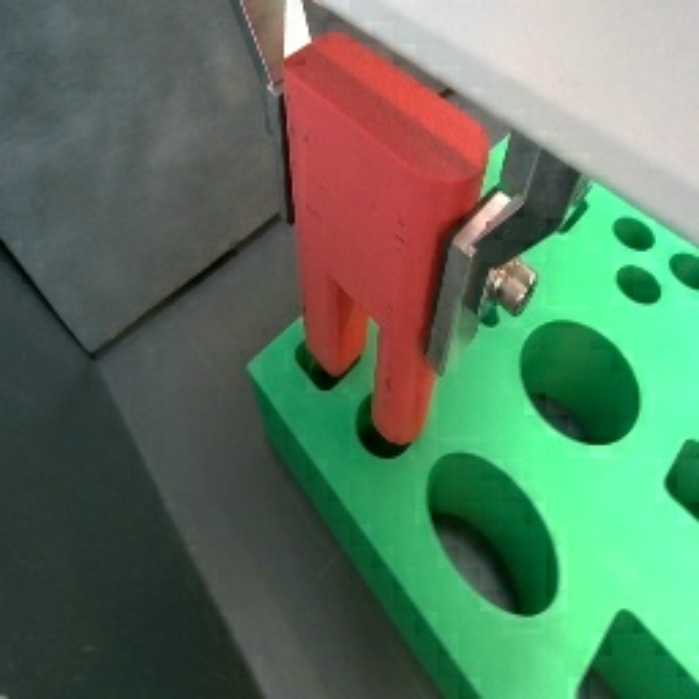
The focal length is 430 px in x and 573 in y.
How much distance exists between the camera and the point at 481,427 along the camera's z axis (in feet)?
0.615

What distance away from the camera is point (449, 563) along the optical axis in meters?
0.160

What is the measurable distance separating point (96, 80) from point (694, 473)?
14.47 inches

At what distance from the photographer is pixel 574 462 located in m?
0.177

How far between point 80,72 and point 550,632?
0.336m

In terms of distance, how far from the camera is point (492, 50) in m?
0.067

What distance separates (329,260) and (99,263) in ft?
0.644

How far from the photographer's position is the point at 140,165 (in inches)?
11.22

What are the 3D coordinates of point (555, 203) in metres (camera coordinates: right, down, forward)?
(0.046, -0.024, 0.092)

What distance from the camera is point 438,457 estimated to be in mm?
182

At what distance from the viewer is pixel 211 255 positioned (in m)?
0.309

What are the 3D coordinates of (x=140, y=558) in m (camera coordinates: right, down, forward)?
(-0.084, 0.065, 0.177)

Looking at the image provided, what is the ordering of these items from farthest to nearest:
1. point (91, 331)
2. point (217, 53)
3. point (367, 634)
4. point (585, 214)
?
point (217, 53) > point (91, 331) > point (585, 214) > point (367, 634)

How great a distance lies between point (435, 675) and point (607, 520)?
0.083m

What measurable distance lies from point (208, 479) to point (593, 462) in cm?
18.9

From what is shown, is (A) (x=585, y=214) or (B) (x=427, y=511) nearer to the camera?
(B) (x=427, y=511)

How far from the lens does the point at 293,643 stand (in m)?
0.196

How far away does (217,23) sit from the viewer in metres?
0.304

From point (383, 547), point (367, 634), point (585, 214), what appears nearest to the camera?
point (383, 547)

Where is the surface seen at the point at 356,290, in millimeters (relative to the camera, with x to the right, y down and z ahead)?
(5, -16, 149)

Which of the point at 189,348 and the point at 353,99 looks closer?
the point at 353,99

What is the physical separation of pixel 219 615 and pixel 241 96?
262mm

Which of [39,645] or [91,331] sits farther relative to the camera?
[91,331]
